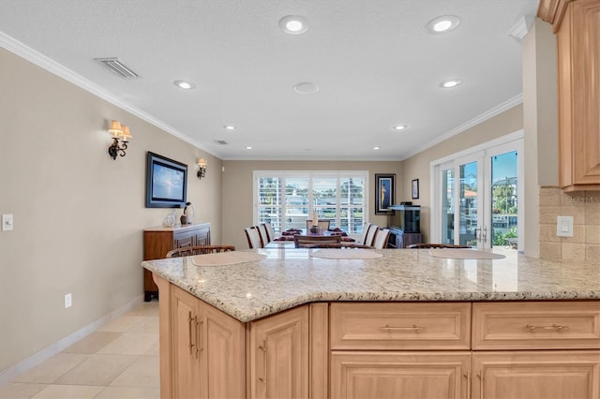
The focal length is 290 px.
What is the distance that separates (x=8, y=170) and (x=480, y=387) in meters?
2.99

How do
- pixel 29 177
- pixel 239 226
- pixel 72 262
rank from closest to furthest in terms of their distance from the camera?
pixel 29 177, pixel 72 262, pixel 239 226

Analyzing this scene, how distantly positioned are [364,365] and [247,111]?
10.1 feet

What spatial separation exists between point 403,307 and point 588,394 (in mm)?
801

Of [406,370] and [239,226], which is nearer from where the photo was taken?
[406,370]

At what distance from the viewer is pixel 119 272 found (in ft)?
10.5

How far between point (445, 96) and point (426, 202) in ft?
9.34

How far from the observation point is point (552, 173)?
5.35 ft

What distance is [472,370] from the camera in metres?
1.11

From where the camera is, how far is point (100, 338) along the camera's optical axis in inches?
105

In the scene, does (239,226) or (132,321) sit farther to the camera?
(239,226)

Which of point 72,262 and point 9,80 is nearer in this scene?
point 9,80

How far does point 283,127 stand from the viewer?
4.25 metres

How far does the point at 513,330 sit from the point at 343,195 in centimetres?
583

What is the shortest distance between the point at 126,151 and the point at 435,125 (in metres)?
3.98

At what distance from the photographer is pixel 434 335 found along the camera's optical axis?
3.65 ft

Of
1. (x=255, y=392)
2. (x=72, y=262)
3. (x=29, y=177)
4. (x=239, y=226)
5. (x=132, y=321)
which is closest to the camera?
(x=255, y=392)

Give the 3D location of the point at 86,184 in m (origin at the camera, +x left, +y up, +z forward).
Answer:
(1.98, 0.14, 2.72)

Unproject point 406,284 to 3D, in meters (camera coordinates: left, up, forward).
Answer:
(-0.44, -0.35, 1.21)

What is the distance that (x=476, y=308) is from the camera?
1114 millimetres

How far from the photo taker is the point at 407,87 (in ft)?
9.10

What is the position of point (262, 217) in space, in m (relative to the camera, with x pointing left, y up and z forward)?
(0.87, -0.43, 6.89)

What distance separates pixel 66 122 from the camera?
250cm
